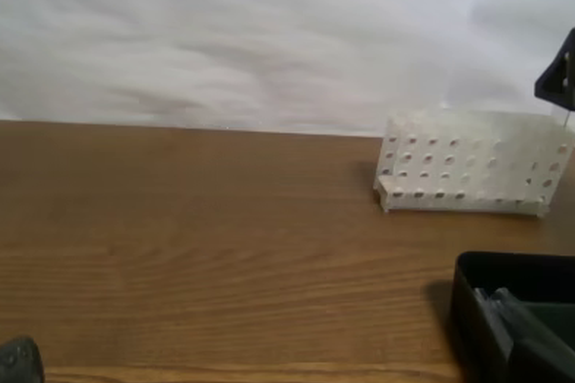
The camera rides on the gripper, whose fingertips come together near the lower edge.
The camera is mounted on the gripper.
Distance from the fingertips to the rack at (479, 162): 43.0 centimeters.
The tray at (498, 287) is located 33.0 centimeters from the end effector's fingertips.
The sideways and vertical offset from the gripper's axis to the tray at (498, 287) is 16.4 centimeters to the right and 15.8 centimeters down.
